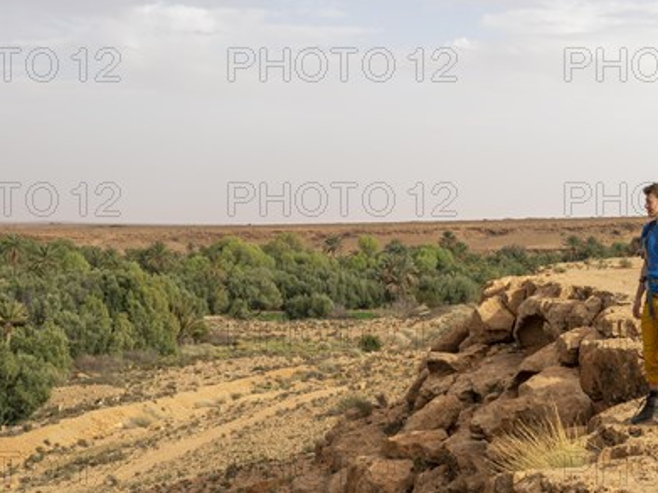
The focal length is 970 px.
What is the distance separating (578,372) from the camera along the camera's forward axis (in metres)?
10.0

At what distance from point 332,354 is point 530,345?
2748 centimetres

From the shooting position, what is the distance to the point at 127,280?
49415 millimetres

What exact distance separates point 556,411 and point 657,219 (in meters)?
2.01

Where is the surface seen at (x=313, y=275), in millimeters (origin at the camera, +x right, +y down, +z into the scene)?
(-1062, 2045, 69655)

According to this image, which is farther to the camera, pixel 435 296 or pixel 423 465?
pixel 435 296

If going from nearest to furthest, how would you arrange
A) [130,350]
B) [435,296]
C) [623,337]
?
[623,337] → [130,350] → [435,296]

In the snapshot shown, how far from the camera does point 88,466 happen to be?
2309 centimetres

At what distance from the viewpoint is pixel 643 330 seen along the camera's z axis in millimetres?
7926

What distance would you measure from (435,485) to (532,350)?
384 cm

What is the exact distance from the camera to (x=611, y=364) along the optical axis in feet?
29.9

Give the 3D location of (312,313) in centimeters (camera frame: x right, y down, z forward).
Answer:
(-107, 436, 6318)

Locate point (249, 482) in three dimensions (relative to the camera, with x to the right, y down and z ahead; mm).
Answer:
(-1189, 3561, 14822)

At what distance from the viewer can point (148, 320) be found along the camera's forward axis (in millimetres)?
48110

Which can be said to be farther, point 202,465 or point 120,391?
point 120,391

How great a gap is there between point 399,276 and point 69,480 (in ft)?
157

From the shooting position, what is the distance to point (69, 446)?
27018 mm

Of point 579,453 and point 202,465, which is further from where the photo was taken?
point 202,465

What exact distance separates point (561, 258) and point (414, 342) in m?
39.9

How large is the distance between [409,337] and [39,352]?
49.6 feet

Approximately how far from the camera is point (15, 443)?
2724 cm

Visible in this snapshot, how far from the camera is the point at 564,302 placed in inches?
495

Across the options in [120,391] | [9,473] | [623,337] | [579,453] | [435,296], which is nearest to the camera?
[579,453]
